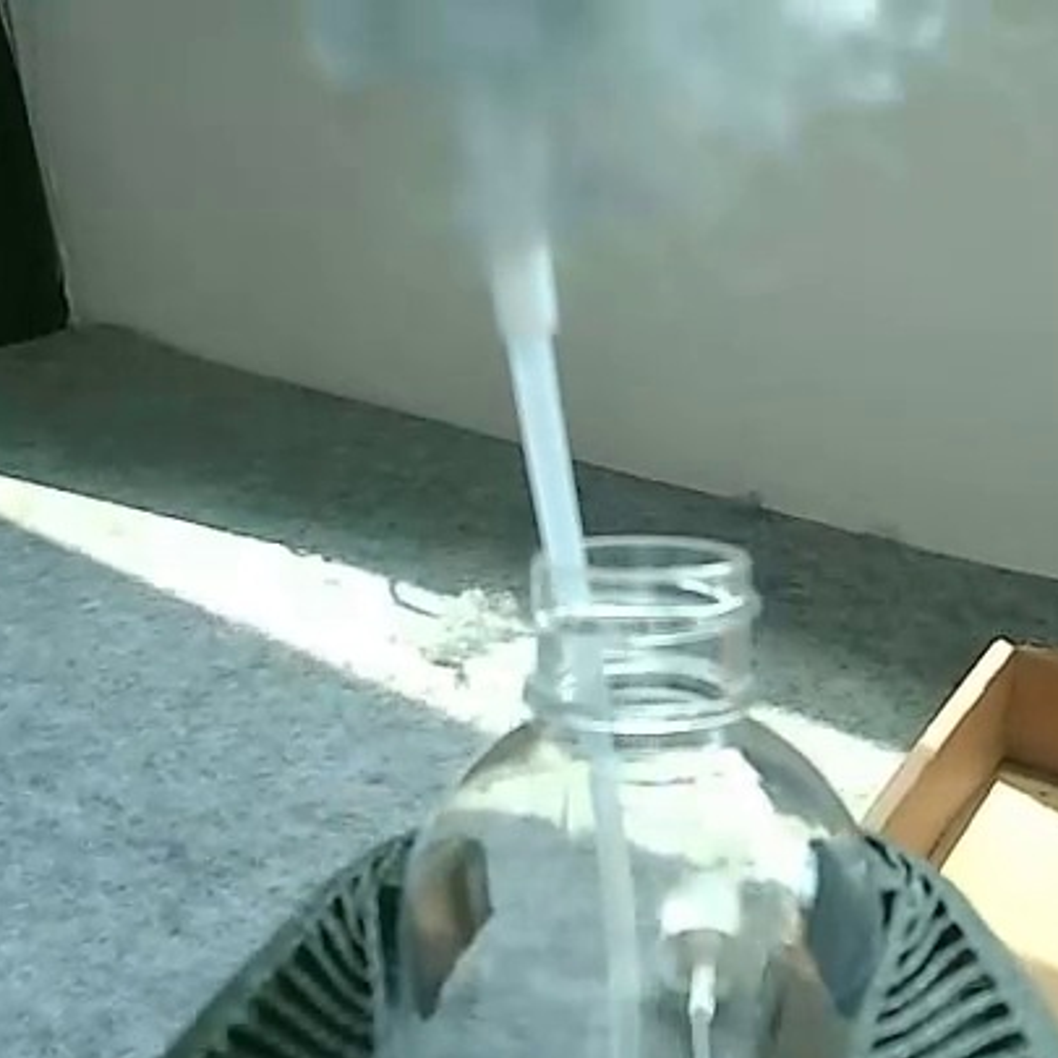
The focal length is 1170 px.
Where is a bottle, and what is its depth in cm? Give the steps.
Pixel: (641, 933)
Opposite edges: (403, 896), (876, 896)
Span in the image = 876 - 403 = 473 px
Actual span ~ 4.3 cm
Distance = focal length * actual span / span in the image = 1170 * 4.3 / 473 = 10.6 cm
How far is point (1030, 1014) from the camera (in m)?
0.092
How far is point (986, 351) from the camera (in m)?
0.449
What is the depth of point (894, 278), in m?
0.455
